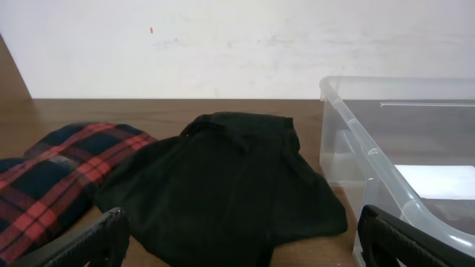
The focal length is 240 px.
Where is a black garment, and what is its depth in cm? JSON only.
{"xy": [220, 192], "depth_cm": 27.5}
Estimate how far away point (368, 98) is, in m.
0.35
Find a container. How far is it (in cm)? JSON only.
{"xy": [398, 132], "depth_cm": 37.7}
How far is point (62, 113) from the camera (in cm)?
54.7
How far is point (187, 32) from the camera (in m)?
0.53
